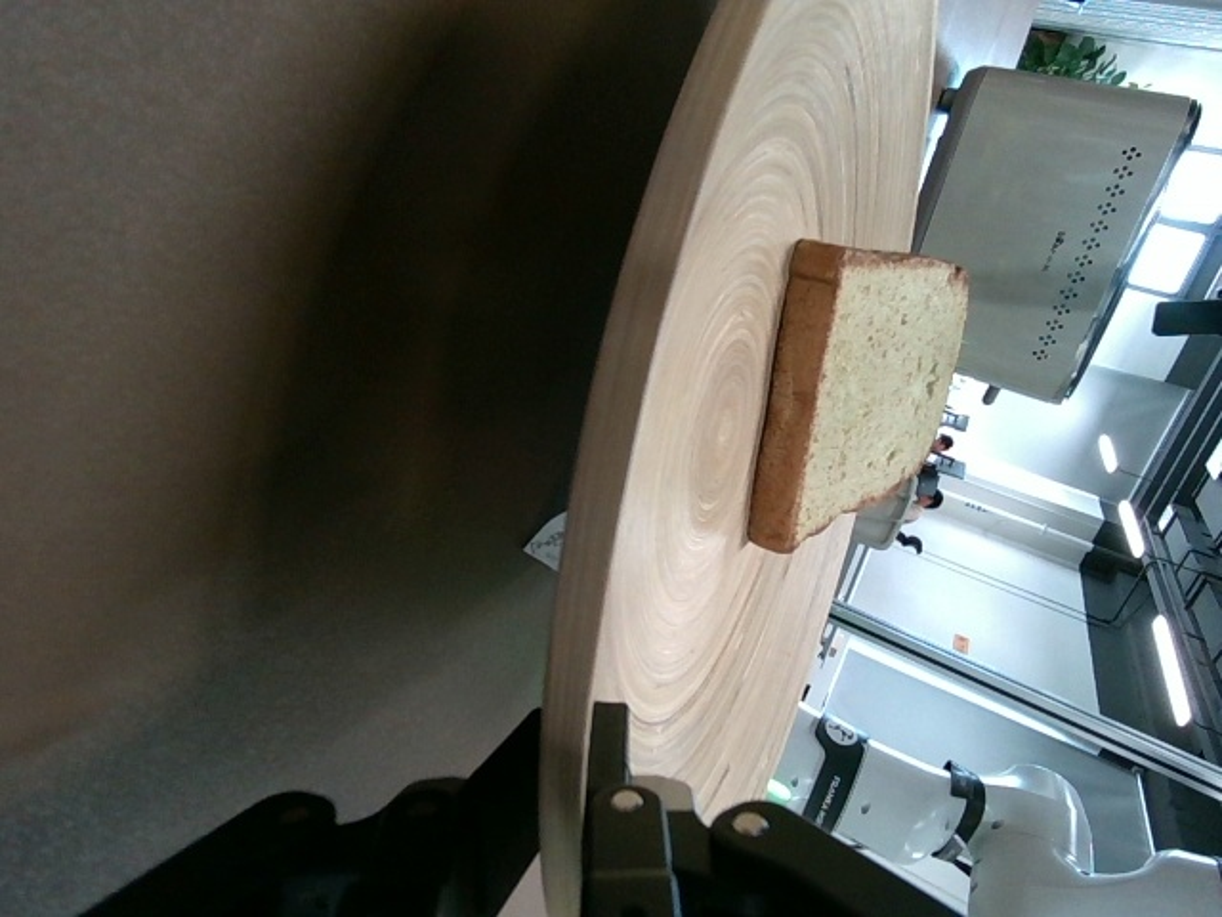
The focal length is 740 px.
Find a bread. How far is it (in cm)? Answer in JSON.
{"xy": [871, 319], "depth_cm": 22.1}
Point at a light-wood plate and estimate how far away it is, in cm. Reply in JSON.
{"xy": [795, 134], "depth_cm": 18.3}
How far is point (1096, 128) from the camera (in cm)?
52.5
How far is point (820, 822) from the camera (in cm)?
76.5
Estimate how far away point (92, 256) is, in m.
0.085
